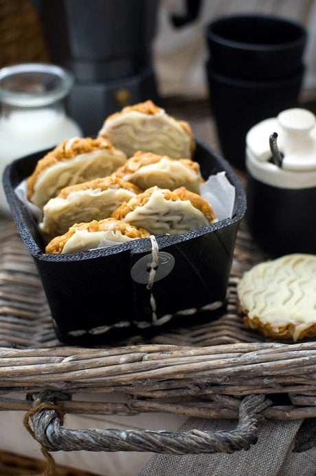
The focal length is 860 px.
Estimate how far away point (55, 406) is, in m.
0.574
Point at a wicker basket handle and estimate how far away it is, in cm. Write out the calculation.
Pixel: (143, 439)
Endpoints: (31, 431), (256, 435)
Size in pixels = √((256 − 31)² + (435 − 431)²) = 225 px
Real size ≈ 14.0 cm
Depth = focal length × real size ÷ size in pixels = 860 × 14.0 ÷ 225 = 53.5 cm
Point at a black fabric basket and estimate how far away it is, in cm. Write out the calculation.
Pixel: (108, 276)
Endpoints: (40, 276), (230, 262)
Size in pixels = √((230 − 40)² + (276 − 262)²) = 191 px
Real size ≈ 13.1 cm
Depth = focal length × real size ÷ size in pixels = 860 × 13.1 ÷ 191 = 59.0 cm
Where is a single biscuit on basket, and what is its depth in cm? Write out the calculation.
Pixel: (95, 236)
Endpoints: (47, 245), (148, 232)
Size in pixels = √((148 − 47)² + (245 − 232)²) = 102 px
Real size ≈ 6.8 cm
Depth = focal length × real size ÷ size in pixels = 860 × 6.8 ÷ 102 = 57.3 cm
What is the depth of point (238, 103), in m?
0.786
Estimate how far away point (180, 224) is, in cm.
59.8
